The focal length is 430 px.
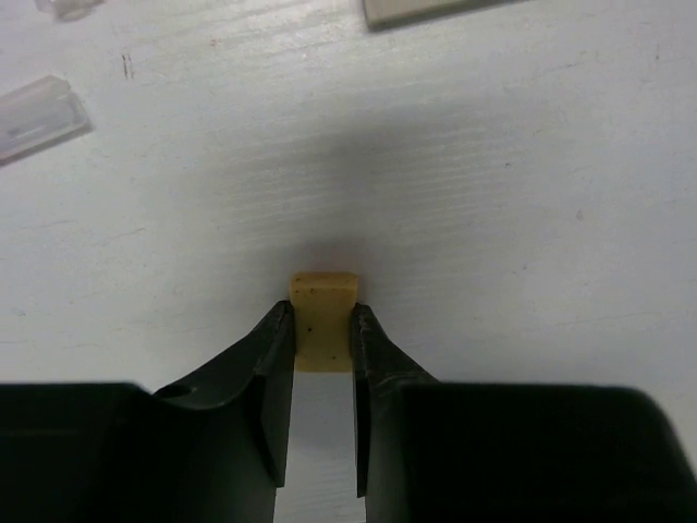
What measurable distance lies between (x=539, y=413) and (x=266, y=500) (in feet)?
0.27

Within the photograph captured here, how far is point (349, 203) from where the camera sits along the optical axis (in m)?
0.14

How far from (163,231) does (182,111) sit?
0.129 ft

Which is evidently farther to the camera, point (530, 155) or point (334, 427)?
point (334, 427)

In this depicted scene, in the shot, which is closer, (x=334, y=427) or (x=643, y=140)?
(x=643, y=140)

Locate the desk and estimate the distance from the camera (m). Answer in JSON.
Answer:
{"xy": [512, 185], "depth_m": 0.133}

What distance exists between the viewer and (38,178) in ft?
0.44

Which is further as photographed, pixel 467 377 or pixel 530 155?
pixel 467 377

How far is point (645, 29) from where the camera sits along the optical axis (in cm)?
11.6

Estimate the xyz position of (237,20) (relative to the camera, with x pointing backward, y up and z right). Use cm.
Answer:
(-11.6, 6.7, -2.8)

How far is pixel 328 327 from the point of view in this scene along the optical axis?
142mm

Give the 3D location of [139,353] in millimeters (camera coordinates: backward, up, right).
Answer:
(-161, -33, -76)

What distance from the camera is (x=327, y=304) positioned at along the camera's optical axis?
0.458 feet

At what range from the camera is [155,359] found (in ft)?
0.53

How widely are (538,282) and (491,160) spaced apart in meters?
0.05

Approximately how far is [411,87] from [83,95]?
0.10m

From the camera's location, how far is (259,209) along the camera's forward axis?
137mm

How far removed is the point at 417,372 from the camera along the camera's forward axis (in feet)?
0.28
